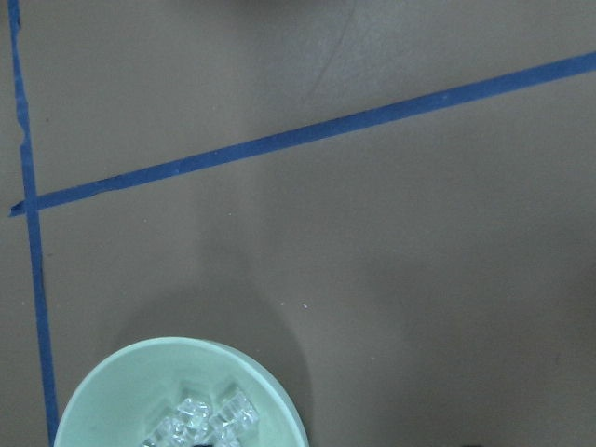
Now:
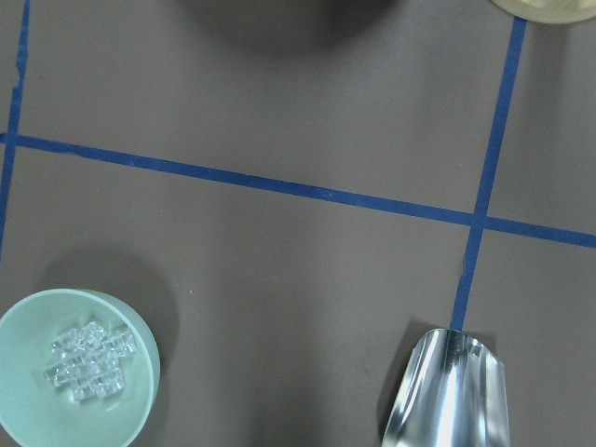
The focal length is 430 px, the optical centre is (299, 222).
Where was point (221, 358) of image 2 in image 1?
[382, 386]
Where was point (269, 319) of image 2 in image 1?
[430, 302]
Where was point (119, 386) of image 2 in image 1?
out of view
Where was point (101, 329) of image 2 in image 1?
[201, 404]
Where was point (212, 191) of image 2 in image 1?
[286, 162]
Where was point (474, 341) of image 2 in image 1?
out of view
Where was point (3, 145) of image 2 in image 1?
[24, 216]
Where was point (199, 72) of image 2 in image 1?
[222, 33]
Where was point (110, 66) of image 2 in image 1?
[119, 74]
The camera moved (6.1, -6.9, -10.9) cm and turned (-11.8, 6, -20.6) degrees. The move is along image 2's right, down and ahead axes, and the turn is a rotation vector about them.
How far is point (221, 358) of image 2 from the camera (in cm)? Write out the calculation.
Match in image 1: (382, 386)
Lens distortion: small
Without the rotation = (382, 386) rotated by (11.8, -6, 20.6) degrees = (290, 301)
Disparity in x = 290 − 221 = 69 px
Pixels from centre = 290 − 299 = -9 px
Depth = (focal length × move right − pixels from centre × move ahead) / disparity = (430 × 6.1 − (-9) × (-10.9)) / 69 = (2623 − 98.1) / 69 = 2524.9 / 69 = 36.6 cm
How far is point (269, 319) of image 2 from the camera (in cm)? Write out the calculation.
Match in image 1: (430, 302)
Lens distortion: small
Without the rotation = (430, 302) rotated by (11.8, -6, 20.6) degrees = (361, 245)
Disparity in x = 361 − 269 = 92 px
Pixels from centre = 361 − 299 = 62 px
Depth = (focal length × move right − pixels from centre × move ahead) / disparity = (430 × 6.1 − 62 × (-10.9)) / 92 = (2623 − (-675.8)) / 92 = 3298.8 / 92 = 35.9 cm
